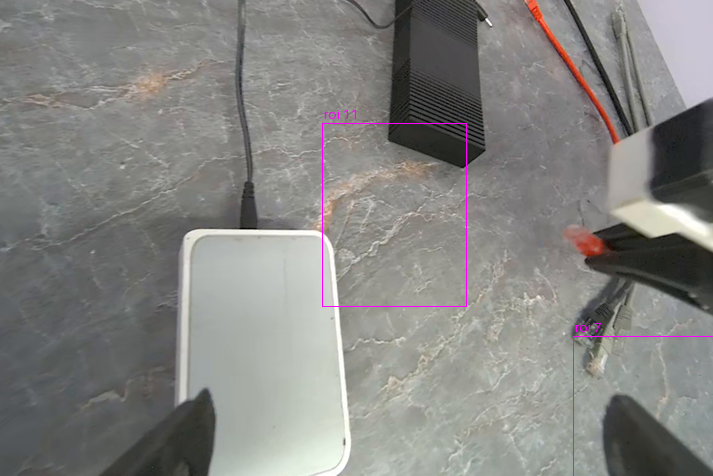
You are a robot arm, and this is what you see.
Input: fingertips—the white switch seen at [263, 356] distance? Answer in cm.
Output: 10.7
